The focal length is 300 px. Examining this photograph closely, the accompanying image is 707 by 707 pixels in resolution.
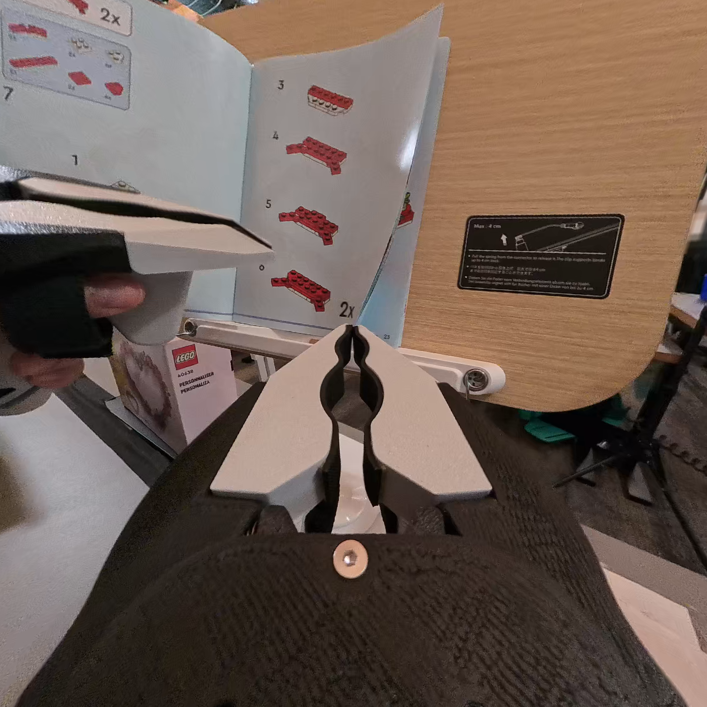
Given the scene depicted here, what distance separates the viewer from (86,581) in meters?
0.209

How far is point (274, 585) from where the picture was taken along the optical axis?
4.7 centimetres

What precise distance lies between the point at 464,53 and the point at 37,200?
0.211 m

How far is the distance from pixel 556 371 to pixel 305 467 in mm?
143

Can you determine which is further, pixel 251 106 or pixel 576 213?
pixel 251 106

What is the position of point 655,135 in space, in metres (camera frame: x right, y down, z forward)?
(0.137, -0.099, 0.134)

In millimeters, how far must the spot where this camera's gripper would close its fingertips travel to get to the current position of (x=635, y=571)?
290

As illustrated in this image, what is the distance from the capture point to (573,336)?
149 mm

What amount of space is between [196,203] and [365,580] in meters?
0.214

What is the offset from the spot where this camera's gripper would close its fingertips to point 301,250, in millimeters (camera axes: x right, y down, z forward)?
(-33, -53, 38)

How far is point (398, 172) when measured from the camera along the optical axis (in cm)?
16.9

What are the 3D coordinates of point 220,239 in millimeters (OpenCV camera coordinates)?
(-60, -51, 133)

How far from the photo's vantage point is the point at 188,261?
0.124m

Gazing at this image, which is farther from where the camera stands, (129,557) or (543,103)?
(543,103)

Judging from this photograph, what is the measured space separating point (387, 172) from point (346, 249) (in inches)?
1.90

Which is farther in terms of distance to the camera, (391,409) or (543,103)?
(543,103)

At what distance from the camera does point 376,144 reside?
6.79 inches

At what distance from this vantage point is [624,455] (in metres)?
1.108

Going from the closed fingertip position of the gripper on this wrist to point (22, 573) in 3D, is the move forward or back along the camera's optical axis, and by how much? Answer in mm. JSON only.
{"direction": "forward", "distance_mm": 59}

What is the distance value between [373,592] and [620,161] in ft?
0.655

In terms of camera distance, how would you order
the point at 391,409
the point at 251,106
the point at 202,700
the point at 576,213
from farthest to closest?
1. the point at 251,106
2. the point at 576,213
3. the point at 391,409
4. the point at 202,700

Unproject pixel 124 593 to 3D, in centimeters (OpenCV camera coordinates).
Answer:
(-3.8, 4.0, 4.9)

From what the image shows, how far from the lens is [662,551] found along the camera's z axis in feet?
3.483

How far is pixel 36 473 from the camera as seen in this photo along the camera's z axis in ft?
0.979

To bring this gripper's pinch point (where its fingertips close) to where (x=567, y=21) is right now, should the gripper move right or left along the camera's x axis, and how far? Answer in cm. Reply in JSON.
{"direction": "right", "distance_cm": 10.2}

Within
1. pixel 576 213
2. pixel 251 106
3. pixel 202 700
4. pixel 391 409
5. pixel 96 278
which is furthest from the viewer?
pixel 251 106
